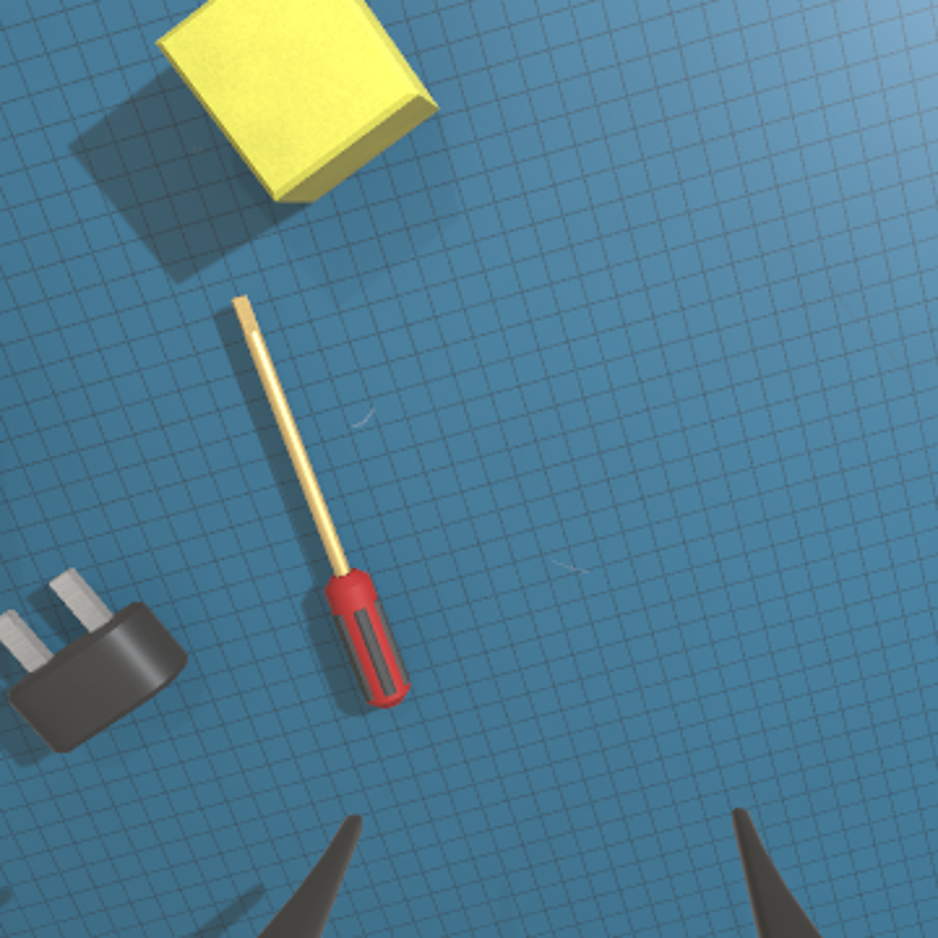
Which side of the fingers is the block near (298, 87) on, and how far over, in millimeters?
58 millimeters to the left

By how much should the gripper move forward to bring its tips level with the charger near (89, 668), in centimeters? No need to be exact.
11 centimeters

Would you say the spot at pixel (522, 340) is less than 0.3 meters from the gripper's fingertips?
yep

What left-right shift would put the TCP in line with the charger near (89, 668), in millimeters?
131 millimeters to the left

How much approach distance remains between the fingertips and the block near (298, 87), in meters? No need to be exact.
0.09 meters

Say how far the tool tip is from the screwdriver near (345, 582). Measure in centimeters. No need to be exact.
14 centimeters

